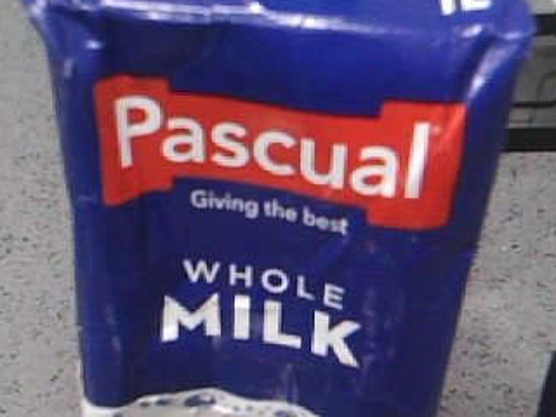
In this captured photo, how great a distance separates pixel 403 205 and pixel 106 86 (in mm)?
47

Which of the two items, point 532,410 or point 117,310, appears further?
point 532,410

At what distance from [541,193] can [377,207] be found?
0.299 m

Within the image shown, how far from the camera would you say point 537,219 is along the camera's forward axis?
0.392m

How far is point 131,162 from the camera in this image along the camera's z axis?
0.130m

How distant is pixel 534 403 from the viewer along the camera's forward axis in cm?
30.6

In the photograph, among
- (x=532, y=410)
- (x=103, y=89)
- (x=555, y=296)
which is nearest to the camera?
(x=103, y=89)

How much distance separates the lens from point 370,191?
129 mm

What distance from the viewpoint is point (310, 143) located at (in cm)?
12.6

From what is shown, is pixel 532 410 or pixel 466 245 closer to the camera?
pixel 466 245

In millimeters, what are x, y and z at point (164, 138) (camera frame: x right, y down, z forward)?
(-17, -11, 128)

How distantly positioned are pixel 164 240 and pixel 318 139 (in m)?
0.032

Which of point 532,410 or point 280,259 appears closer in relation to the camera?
point 280,259

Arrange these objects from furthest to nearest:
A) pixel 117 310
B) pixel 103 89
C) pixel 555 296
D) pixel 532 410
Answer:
pixel 555 296 > pixel 532 410 > pixel 117 310 > pixel 103 89

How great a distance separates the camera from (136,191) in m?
0.133

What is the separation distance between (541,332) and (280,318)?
215mm

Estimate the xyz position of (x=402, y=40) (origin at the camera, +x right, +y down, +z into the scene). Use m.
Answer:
(0.017, -0.023, 0.118)

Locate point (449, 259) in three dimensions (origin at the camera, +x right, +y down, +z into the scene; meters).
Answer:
(0.027, 0.008, 0.136)

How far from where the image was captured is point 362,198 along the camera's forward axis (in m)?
0.130

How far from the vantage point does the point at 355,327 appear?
14.3cm

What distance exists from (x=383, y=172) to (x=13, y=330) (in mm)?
240

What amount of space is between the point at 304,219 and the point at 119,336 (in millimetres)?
40

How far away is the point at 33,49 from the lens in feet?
1.690
